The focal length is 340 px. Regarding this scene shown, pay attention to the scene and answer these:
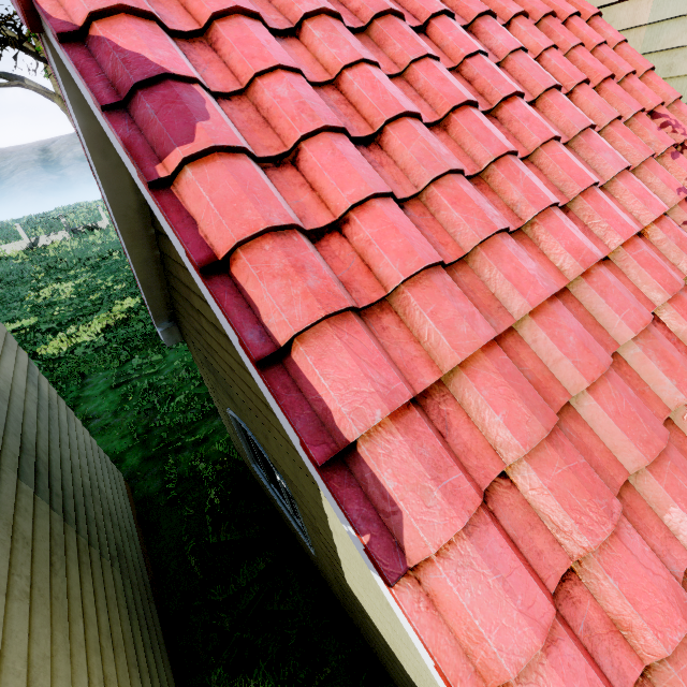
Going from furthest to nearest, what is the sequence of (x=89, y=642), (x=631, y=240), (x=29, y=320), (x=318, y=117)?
(x=29, y=320) → (x=89, y=642) → (x=631, y=240) → (x=318, y=117)

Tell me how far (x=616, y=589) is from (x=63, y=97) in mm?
3889

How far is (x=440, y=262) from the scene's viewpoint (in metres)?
1.60

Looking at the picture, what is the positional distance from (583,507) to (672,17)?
16.6 ft

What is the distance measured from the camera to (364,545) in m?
1.15

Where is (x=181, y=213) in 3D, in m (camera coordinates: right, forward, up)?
(-0.63, 1.34, 0.51)

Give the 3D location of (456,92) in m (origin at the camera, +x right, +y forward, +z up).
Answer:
(0.70, 2.13, 1.55)

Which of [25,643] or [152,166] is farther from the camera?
[25,643]

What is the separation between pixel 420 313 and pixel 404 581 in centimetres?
98

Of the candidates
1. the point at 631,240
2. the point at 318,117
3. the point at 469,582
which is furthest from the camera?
the point at 631,240

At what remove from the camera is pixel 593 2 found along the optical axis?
384 centimetres

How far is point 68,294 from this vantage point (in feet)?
60.9

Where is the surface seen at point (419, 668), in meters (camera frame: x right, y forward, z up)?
(0.58, 2.61, -2.47)

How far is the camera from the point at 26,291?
66.6 ft

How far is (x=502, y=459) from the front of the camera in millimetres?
1383

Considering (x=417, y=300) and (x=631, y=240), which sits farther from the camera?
(x=631, y=240)

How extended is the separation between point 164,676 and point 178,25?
6082 millimetres

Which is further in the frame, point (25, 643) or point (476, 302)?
point (25, 643)

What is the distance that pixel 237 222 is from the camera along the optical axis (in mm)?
1306

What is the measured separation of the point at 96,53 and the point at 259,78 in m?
0.69

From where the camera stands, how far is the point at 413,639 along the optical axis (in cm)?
120

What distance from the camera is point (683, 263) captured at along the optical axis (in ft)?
7.82

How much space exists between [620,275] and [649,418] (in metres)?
0.99
